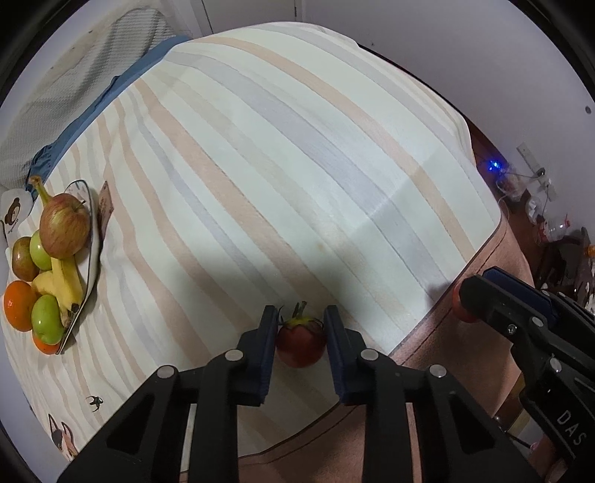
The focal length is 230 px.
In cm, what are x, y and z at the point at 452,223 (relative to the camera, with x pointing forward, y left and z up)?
(13.3, -10.7, 1.9)

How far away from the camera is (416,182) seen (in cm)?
13.0

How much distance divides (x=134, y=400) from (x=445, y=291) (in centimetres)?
17.8

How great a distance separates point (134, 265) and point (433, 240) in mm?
214

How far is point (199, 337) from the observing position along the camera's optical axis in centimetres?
12.9

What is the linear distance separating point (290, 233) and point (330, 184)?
36 mm

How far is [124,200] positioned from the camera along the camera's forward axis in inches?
5.89

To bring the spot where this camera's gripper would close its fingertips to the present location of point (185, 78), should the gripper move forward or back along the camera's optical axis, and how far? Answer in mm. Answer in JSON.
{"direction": "forward", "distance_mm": 25}

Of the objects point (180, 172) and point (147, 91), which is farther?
point (147, 91)

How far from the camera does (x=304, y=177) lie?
12.9 cm

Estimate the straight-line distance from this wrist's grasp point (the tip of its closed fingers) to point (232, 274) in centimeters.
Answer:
4.4

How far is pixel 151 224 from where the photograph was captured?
140 millimetres

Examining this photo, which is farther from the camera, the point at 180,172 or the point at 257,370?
the point at 180,172

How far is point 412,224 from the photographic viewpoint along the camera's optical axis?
128 millimetres

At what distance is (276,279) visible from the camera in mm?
130

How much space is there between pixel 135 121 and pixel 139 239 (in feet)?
0.488

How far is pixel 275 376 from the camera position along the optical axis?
127 millimetres

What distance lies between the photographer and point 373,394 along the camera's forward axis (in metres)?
0.060

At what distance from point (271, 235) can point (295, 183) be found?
3.4cm

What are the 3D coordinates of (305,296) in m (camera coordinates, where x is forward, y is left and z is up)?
(0.130, -0.004, -0.026)

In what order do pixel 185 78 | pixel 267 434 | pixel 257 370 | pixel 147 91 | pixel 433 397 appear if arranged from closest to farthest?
pixel 433 397
pixel 257 370
pixel 267 434
pixel 185 78
pixel 147 91

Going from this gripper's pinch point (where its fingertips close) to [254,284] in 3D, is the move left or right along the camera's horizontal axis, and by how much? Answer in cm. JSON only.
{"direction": "left", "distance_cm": 2.6}

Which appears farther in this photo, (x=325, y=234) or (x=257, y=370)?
(x=325, y=234)

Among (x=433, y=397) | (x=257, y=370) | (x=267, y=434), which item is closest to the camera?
(x=433, y=397)

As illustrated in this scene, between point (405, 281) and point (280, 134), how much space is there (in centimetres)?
12.0

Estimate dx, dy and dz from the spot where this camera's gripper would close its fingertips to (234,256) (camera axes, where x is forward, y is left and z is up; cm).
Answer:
(0.1, 3.8, 3.1)

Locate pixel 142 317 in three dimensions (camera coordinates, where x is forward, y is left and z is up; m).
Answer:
(0.135, 0.116, -0.050)
